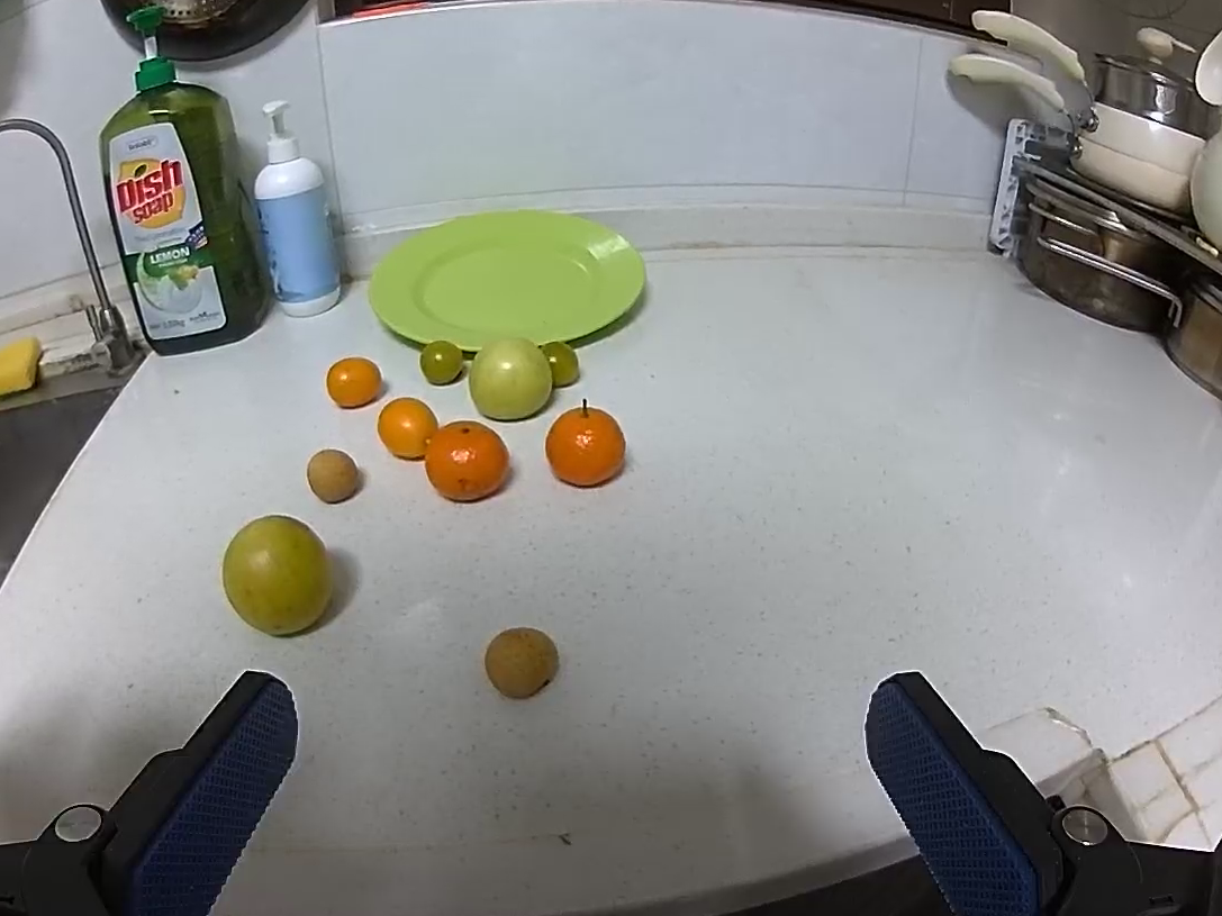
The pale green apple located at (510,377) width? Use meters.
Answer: Close to 0.049 m.
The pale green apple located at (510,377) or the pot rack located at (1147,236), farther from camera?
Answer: Probably the pot rack.
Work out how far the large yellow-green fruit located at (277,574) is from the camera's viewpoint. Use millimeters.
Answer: About 260 mm.
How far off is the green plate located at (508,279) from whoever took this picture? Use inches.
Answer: Depth: 22.0 in.
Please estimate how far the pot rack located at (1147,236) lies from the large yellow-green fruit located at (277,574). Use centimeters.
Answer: That's roughly 74.7 cm.
